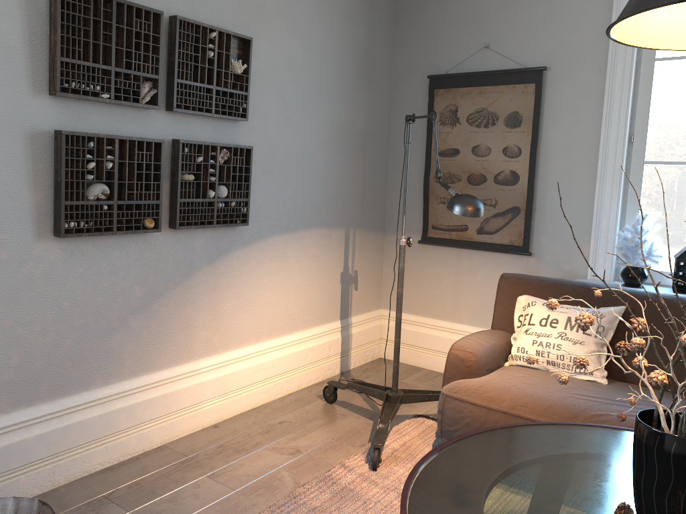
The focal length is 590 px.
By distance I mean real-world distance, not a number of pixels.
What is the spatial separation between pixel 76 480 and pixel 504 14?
11.3 feet

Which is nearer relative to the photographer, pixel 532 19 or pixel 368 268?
pixel 532 19

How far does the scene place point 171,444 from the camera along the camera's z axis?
2.86 meters

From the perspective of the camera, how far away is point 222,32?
112 inches

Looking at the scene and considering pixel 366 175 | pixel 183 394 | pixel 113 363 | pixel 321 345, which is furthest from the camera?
pixel 366 175

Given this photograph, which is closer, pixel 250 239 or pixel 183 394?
pixel 183 394

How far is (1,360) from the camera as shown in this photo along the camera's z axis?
2.24 m

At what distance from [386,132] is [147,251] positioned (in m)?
2.10

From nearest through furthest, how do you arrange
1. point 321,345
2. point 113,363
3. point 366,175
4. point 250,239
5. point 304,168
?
point 113,363 → point 250,239 → point 304,168 → point 321,345 → point 366,175

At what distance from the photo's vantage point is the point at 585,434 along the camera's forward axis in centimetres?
199

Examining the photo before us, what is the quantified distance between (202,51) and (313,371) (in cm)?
200

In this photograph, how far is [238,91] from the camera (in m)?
2.96

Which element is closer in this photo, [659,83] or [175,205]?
[175,205]

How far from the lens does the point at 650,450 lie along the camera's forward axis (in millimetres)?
1385

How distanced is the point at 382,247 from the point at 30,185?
256cm

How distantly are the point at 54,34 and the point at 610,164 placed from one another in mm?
2857

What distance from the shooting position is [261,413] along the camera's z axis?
3.27 m

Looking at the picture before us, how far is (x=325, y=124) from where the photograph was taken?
3640 millimetres

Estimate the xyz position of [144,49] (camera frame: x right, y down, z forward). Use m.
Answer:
(-0.85, -0.87, 2.55)

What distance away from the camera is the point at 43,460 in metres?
2.37

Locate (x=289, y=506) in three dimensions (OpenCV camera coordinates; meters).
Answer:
(-0.20, 0.97, 2.28)

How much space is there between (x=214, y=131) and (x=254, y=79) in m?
0.40

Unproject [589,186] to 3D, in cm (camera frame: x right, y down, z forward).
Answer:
(144, -39, 346)
